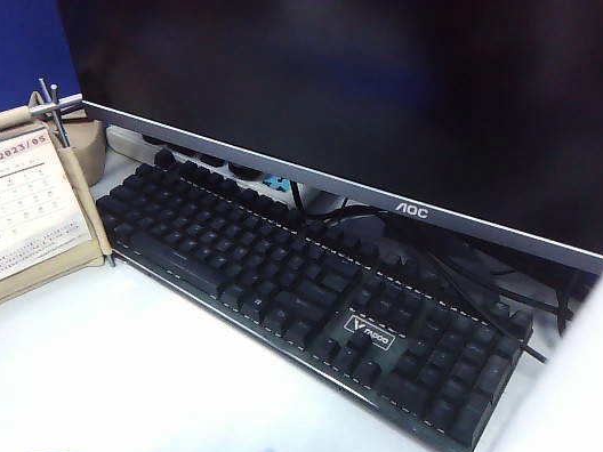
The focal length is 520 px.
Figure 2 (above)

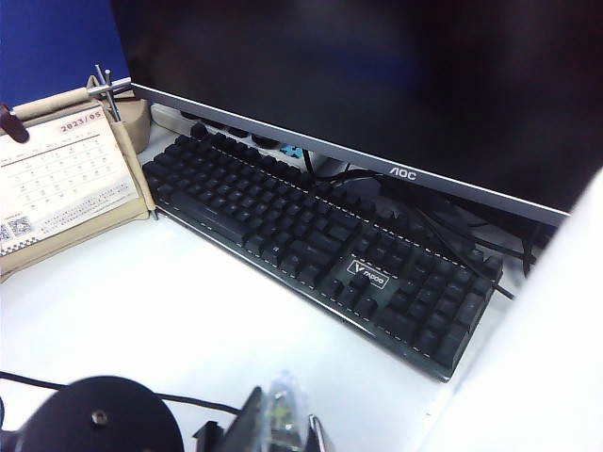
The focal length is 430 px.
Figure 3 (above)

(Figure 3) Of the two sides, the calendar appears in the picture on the left.
